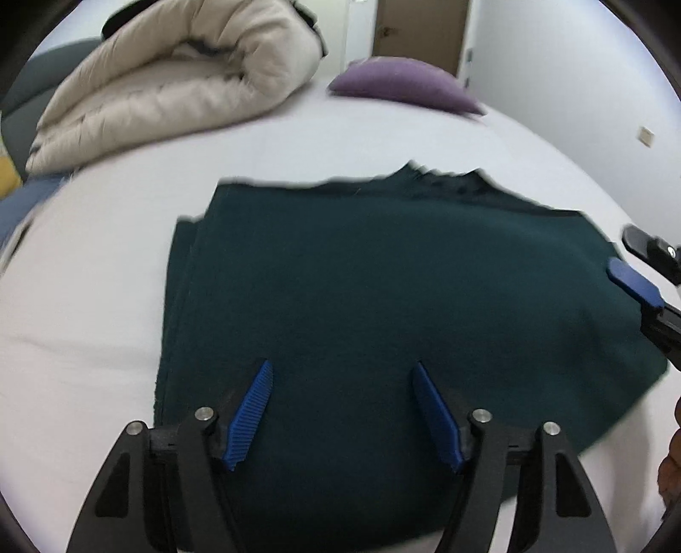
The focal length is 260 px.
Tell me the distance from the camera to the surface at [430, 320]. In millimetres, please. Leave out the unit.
127

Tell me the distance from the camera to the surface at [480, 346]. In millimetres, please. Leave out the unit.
119

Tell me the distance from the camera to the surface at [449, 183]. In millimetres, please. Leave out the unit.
227

